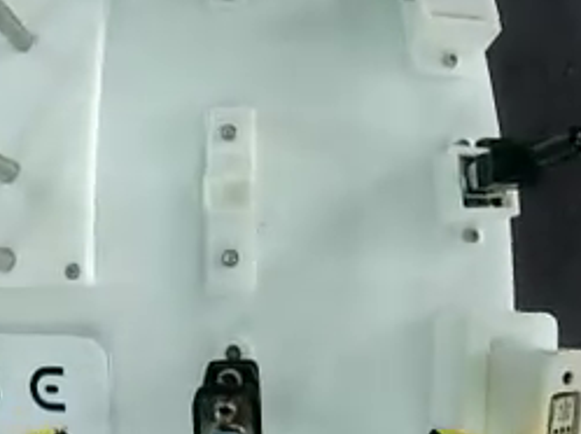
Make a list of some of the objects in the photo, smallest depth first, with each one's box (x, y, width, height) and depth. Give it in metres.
1. white plastic bracket: [434, 142, 86, 98], 0.144 m
2. white plastic bracket: [203, 107, 56, 187], 0.153 m

